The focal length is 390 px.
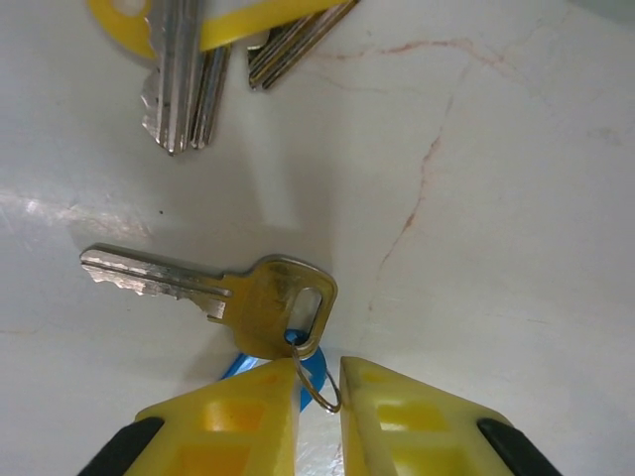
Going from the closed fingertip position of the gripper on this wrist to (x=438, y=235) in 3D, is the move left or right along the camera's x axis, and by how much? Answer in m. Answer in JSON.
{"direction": "right", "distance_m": 0.026}

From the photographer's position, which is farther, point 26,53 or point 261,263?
point 261,263

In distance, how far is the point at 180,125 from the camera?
0.070m

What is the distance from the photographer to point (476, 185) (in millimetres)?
83

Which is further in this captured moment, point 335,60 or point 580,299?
point 580,299

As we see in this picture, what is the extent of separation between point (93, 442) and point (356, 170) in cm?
9.7

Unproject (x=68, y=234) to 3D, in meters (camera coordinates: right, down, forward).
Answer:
(-0.049, -0.001, 0.076)

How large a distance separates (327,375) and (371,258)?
3.5cm

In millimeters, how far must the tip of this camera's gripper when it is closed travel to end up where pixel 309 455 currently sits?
37

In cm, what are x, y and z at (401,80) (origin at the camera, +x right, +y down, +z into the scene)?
(1.6, -2.9, 7.2)

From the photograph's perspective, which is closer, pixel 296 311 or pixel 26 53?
pixel 26 53

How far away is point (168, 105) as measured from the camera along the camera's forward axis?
68mm

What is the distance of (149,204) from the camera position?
0.076m

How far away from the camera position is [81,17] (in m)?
0.062

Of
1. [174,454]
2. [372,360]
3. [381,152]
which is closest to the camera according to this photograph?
[174,454]

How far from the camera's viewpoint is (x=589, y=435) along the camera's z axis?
0.128 meters

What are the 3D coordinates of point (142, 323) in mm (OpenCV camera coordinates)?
(-39, 19, 87)

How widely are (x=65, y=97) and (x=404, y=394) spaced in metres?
0.080

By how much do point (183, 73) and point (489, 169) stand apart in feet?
0.207

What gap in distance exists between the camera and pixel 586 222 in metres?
0.091

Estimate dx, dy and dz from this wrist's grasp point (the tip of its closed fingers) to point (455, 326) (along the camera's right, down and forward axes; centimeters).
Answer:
(3.5, -1.1, 0.6)

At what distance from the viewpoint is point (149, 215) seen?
0.077 meters

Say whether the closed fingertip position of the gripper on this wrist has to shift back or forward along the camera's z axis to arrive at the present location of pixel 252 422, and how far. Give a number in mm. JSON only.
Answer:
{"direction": "back", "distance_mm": 21}

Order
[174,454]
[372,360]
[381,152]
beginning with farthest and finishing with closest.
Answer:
[372,360]
[381,152]
[174,454]

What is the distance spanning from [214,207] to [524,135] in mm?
65

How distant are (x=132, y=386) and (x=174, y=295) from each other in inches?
1.15

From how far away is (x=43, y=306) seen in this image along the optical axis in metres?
0.082
